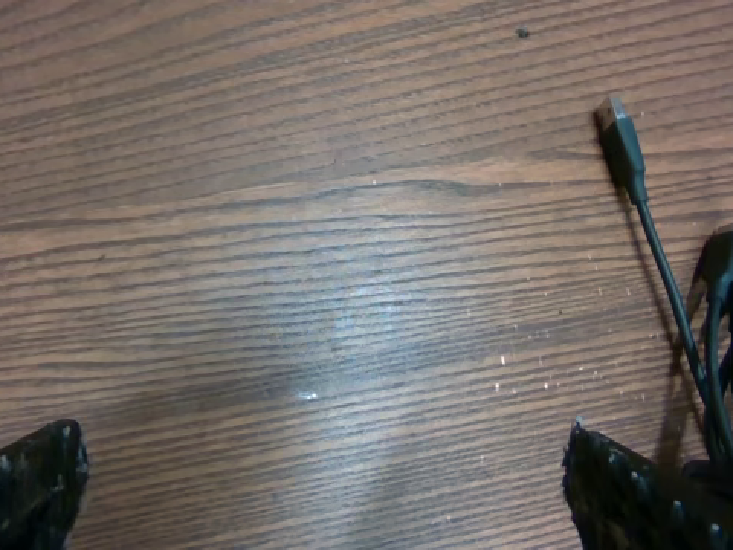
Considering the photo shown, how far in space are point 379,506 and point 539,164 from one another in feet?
0.52

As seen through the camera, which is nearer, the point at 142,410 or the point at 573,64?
the point at 142,410

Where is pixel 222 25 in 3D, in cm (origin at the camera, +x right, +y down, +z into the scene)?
(-6.3, -10.9, 21.3)

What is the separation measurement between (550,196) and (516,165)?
20 millimetres

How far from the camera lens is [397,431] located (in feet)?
0.61

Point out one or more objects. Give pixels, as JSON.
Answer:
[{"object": "cords", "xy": [713, 336]}]

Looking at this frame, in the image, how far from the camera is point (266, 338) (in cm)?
18.4

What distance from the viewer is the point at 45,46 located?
0.20 m

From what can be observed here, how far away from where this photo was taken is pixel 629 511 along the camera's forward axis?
0.259 feet

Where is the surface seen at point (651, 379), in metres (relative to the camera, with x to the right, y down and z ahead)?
(0.115, 0.043, 0.209)

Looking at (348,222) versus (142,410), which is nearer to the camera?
(142,410)

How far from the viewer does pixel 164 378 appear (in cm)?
17.4

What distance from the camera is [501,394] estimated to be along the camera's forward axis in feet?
0.64

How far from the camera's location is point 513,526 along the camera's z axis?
0.606 ft

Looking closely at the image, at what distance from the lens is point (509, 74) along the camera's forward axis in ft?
0.76

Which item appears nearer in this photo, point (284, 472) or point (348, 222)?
point (284, 472)

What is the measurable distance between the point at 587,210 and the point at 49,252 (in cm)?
22.0

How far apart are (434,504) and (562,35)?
21.9 centimetres
